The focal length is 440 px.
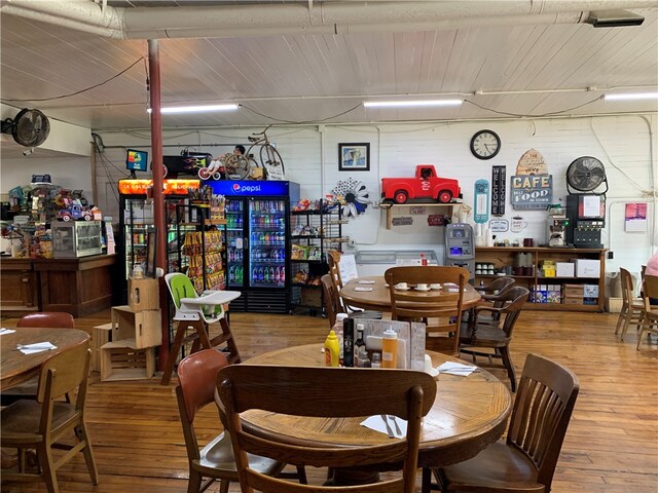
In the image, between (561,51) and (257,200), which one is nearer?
(561,51)

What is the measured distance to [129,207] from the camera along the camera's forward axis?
7555 millimetres

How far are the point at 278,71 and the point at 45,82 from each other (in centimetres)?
296

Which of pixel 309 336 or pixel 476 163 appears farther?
pixel 476 163

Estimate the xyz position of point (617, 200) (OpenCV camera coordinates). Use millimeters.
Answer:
(4773, -757, 7355)

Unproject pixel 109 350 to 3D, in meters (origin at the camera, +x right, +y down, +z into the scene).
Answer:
(-2.14, 1.02, 4.34)

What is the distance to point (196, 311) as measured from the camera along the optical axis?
4094 millimetres

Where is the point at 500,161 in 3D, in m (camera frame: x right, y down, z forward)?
(2.93, -1.45, 7.60)

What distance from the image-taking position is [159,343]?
436 centimetres

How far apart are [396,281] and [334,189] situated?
472cm

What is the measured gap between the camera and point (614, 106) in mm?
6770

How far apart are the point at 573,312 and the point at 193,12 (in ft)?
22.1

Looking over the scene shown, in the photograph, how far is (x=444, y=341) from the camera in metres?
3.41

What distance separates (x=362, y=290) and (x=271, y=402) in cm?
291

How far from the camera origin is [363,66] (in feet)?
16.0

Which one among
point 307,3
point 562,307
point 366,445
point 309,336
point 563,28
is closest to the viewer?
point 366,445

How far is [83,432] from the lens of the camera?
2.55 metres

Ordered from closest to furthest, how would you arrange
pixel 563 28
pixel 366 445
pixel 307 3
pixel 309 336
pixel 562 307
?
1. pixel 366 445
2. pixel 307 3
3. pixel 563 28
4. pixel 309 336
5. pixel 562 307

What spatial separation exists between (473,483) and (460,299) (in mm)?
1765

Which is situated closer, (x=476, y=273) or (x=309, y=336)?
(x=309, y=336)

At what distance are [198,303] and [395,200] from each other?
13.8ft

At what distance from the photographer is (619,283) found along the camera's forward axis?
709 cm

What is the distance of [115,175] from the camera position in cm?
844
